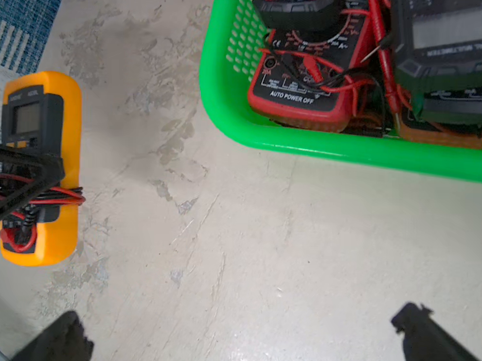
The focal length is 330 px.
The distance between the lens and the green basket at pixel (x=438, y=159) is 0.19 metres.
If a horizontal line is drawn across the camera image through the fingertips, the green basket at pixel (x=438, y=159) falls above it.
